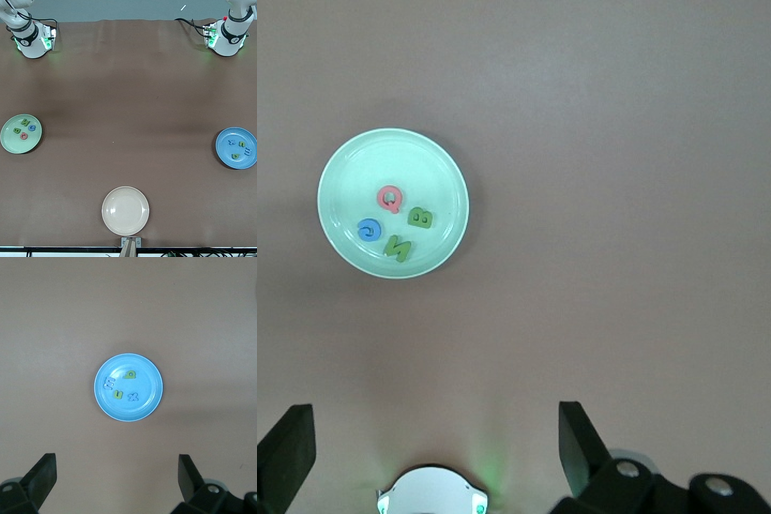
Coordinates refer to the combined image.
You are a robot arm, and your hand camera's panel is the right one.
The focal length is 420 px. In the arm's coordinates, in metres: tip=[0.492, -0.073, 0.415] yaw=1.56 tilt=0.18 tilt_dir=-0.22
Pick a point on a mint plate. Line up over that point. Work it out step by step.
Mint plate: at (395, 222)
Spot straight below the gripper: (463, 217)
Error right in the image ~ -0.094 m
Error up in the image ~ -0.010 m
Image right, in the arm's axes = (cos(yaw), sin(yaw)) = (cos(1.56), sin(1.56)) = (0.011, 1.000)
Image up, in the arm's axes = (-sin(yaw), cos(yaw)) = (-1.000, 0.011)
Move = error right * image right + error up * image up = -0.094 * (0.011, 1.000) + (-0.010) * (-1.000, 0.011) = (0.009, -0.094) m
Target = tip + move = (0.492, -0.073) + (0.009, -0.094) = (0.501, -0.167) m
Distance to move = sqrt(0.009**2 + (-0.094)**2) = 0.094 m
Lined up before the move (within 0.02 m)? 0.094 >= 0.02, so no
